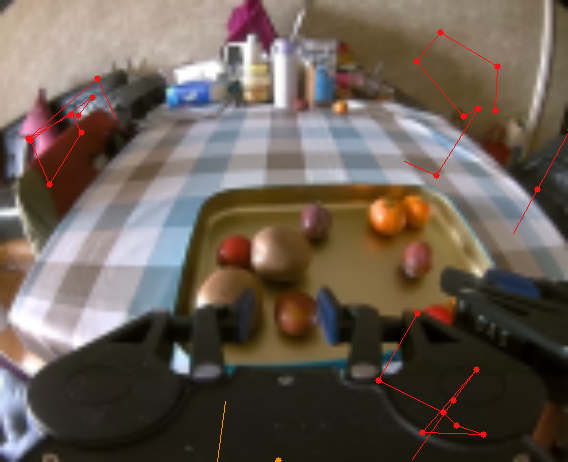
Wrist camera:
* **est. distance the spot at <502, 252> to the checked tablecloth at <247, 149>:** 442 millimetres
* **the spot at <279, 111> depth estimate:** 629 millimetres
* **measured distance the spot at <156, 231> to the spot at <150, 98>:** 865 millimetres
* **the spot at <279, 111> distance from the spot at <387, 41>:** 1384 millimetres
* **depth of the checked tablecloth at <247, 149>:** 459 millimetres
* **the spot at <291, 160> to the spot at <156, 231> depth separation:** 122 millimetres
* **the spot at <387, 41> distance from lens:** 1336 millimetres
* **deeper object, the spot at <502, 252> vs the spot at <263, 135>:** the spot at <263, 135>
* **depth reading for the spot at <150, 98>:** 865 millimetres
